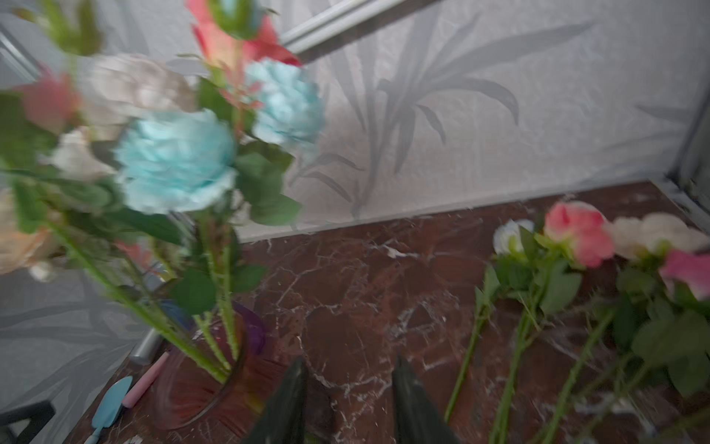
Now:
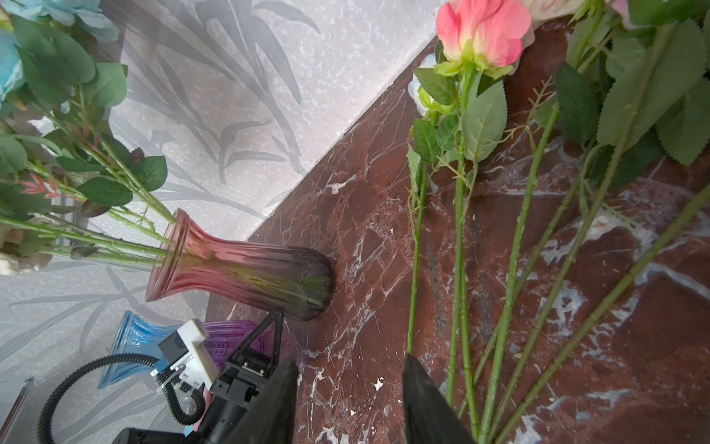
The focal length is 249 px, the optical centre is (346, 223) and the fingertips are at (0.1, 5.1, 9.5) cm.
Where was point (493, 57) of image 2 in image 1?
[578, 255]
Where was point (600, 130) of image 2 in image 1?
[634, 344]
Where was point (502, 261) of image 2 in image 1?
[541, 393]
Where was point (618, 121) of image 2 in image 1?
[649, 346]
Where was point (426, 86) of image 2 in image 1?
[524, 242]
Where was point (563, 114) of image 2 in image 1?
[616, 321]
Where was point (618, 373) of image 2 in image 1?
out of view
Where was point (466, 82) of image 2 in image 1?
[552, 257]
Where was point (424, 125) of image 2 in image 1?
[505, 262]
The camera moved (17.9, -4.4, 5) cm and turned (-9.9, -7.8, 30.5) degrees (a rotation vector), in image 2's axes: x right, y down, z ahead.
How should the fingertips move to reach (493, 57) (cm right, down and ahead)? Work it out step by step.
In image 1: (578, 255)
Lens distortion: small
Without the rotation = (578, 255) rotated by (9.9, 7.8, -30.5) degrees = (629, 59)
Shift in x = 629 - 493 = 136 px
Pixels from centre = 629 - 346 = 283 px
Depth = (focal length * move right - pixels from centre * move ahead) / shift = (249 * 17.9 - 283 * 5) / 136 = (4457.1 - 1415) / 136 = 3042.1 / 136 = 22.4 cm
Right of the camera ≈ 13.2 cm
Down from the camera ≈ -14.0 cm
Offset = (right, down, depth) - fingertips = (13.2, -14.0, 22.4) - (0.1, 5.1, 9.5) = (13.1, -19.1, 12.9) cm
Between the fingers? no
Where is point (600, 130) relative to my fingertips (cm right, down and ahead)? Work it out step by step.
In image 1: (634, 344)
Lens distortion: small
Without the rotation = (634, 344) rotated by (9.9, 7.8, -30.5) degrees = (738, 117)
Shift in x = 738 - 600 = 138 px
Pixels from centre = 738 - 346 = 392 px
Depth = (focal length * move right - pixels from centre * move ahead) / shift = (249 * 17.9 - 392 * 5) / 138 = (4457.1 - 1960) / 138 = 2497.1 / 138 = 18.1 cm
Right of the camera ≈ 18.5 cm
Down from the camera ≈ -6.3 cm
Offset = (right, down, depth) - fingertips = (18.5, -6.3, 18.1) - (0.1, 5.1, 9.5) = (18.4, -11.4, 8.6) cm
Between the fingers? no
